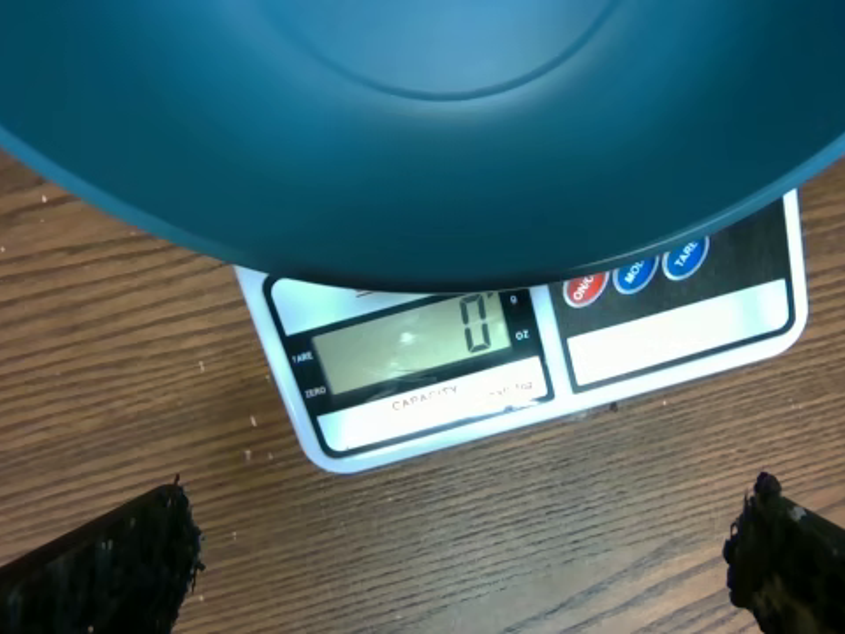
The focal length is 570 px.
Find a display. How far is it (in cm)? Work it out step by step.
Location: (449, 331)
Endpoints: (323, 366), (504, 315)
Size in pixels = sqrt((504 - 323)^2 + (366 - 315)^2) = 188 px
Actual size: about 5.2 cm
Distance from the camera = focal length * actual size / size in pixels = 570 * 5.2 / 188 = 15.8 cm
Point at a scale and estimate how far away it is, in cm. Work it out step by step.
Location: (414, 372)
Endpoints: (273, 373), (804, 300)
Size in pixels = sqrt((804 - 273)^2 + (373 - 300)^2) = 536 px
Actual size: about 15.2 cm
Distance from the camera = focal length * actual size / size in pixels = 570 * 15.2 / 536 = 16.2 cm
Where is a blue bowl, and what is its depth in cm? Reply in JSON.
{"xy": [367, 143], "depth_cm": 13.0}
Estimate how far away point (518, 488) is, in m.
0.18
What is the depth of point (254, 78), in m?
0.13
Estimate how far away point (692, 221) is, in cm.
7.8
